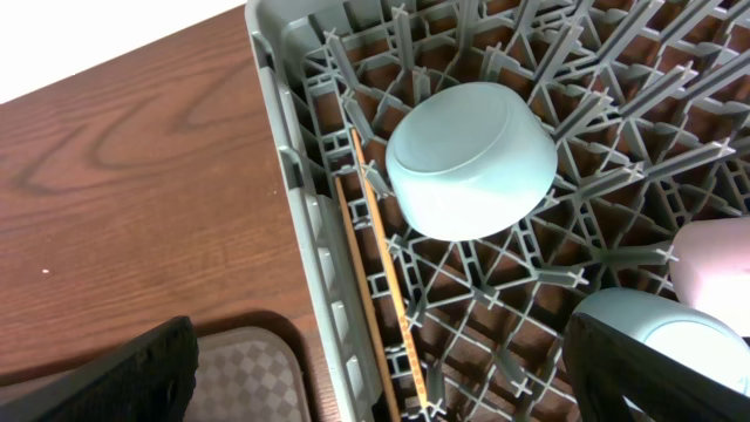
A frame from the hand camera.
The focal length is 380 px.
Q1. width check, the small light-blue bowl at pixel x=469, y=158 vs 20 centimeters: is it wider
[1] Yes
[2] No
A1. 2

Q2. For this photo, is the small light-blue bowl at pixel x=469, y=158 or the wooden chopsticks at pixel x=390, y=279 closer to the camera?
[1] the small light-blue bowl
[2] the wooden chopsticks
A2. 1

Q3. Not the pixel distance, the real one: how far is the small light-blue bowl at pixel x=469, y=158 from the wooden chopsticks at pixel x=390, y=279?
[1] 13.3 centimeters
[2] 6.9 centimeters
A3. 1

